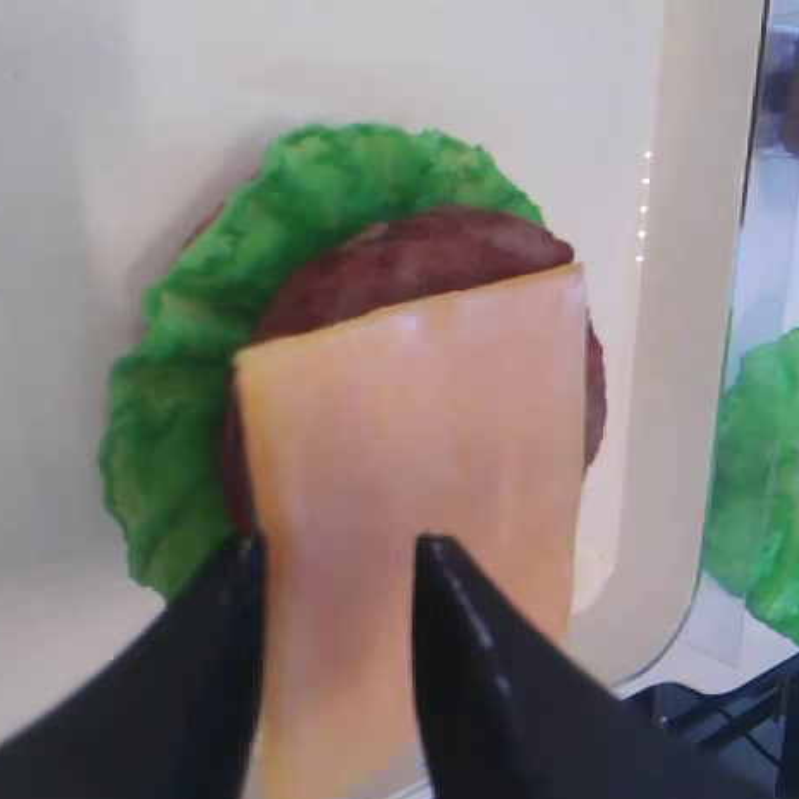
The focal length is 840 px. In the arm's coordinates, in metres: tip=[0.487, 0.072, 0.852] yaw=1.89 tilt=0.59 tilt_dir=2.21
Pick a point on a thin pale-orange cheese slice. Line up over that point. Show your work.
Thin pale-orange cheese slice: pixel (430, 413)
Where the gripper would land: (319, 553)
Offset right in the image ~ 0.024 m
Offset up in the image ~ 0.018 m
Image right, in the arm's axes = (cos(yaw), sin(yaw)) = (cos(1.89), sin(1.89)) = (-0.314, 0.949)
Image up, in the arm's axes = (-sin(yaw), cos(yaw)) = (-0.949, -0.314)
Move = offset right * image right + offset up * image up = 0.024 * (-0.314, 0.949) + 0.018 * (-0.949, -0.314) = (-0.025, 0.017) m
Goal = tip + move = (0.487, 0.072) + (-0.025, 0.017) = (0.462, 0.089) m
Length of the move = sqrt((-0.025)**2 + 0.017**2) = 0.030 m
Lined up before moving (within 0.02 m)? 0.030 >= 0.02, so no
